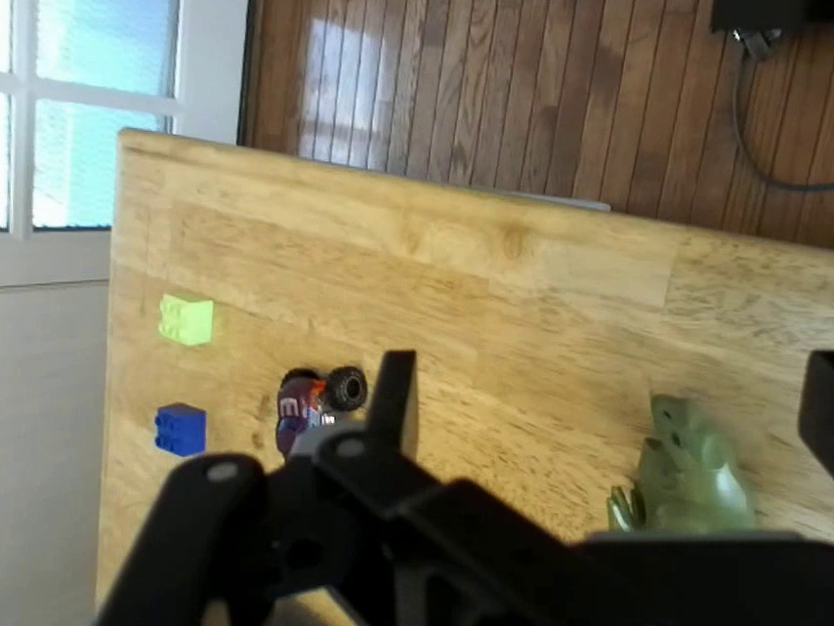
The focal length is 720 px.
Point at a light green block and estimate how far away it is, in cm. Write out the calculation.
Pixel: (184, 314)
Edges: (160, 318), (212, 322)
Apparent span = sqrt((212 - 160)**2 + (322 - 318)**2) = 52 px
Real span ~ 3.7 cm
Distance from the camera = focal length * real span / apparent span = 720 * 3.7 / 52 = 51.2 cm
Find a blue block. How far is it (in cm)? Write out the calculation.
Pixel: (180, 417)
Edges: (156, 430), (205, 430)
Apparent span = 205 - 156 = 49 px
Real span ~ 3.5 cm
Distance from the camera = focal length * real span / apparent span = 720 * 3.5 / 49 = 51.4 cm
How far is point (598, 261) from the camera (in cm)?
35.7
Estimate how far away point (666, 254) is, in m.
0.34
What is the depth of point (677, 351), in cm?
33.8
